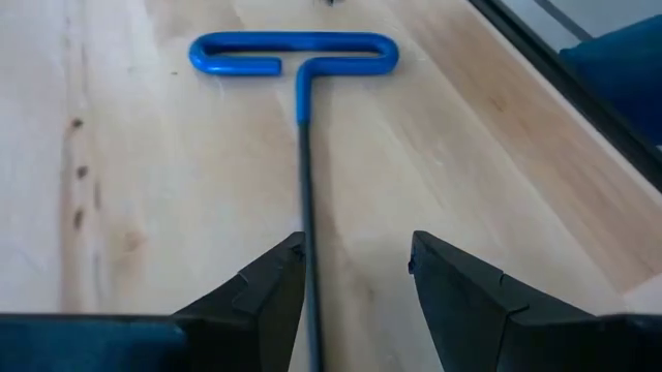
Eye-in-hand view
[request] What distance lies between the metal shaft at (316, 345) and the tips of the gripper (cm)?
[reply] 3.6 cm.
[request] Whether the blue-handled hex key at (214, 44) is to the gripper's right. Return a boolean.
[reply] False
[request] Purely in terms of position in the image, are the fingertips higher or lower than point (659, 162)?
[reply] Lower.
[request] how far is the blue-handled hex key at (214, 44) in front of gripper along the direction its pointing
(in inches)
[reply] 3.4 in.
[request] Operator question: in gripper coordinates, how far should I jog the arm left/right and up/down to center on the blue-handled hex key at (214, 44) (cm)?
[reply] Left 7.0 cm / up 6.6 cm.
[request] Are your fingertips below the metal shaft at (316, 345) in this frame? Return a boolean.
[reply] False.
